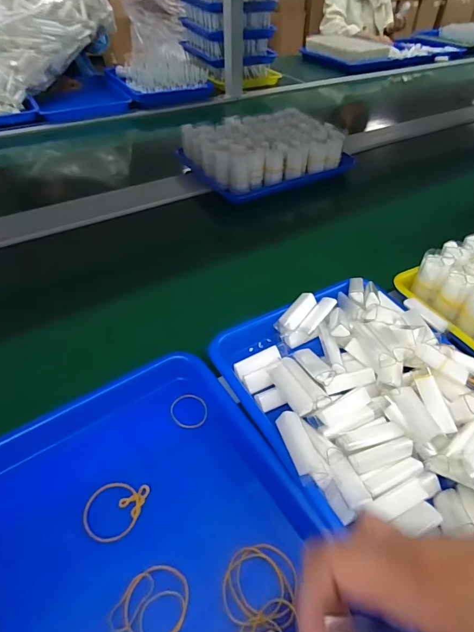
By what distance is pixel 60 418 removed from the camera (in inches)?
15.16

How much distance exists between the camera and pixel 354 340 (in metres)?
0.42

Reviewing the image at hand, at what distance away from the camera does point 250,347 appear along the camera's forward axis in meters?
0.46

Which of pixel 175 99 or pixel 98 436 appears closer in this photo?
pixel 98 436

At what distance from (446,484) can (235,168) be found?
58.6 cm

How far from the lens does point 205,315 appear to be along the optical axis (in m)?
0.82

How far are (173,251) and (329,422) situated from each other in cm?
53.1

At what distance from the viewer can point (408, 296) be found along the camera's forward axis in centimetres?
47.7

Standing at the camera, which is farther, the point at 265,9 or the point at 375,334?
the point at 265,9

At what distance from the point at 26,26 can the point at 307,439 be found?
1.25 meters

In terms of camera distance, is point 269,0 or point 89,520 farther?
point 269,0

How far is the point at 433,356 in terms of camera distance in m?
0.36

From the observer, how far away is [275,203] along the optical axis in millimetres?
804

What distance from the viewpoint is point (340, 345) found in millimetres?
429

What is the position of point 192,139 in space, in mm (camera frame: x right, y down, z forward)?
(-87, -350, 745)

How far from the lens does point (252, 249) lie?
0.83 meters

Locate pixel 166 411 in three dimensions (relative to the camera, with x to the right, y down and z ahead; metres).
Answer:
(-0.073, 0.099, 0.401)

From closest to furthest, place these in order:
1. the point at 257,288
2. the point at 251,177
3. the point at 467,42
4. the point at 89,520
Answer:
1. the point at 89,520
2. the point at 251,177
3. the point at 257,288
4. the point at 467,42

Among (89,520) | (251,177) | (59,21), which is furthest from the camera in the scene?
(59,21)

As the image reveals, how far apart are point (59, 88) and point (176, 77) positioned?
1.345 feet

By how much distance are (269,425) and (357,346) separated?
0.14m

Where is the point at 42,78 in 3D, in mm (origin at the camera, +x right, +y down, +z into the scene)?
(-518, -635, 1018)

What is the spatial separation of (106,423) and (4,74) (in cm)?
103.0
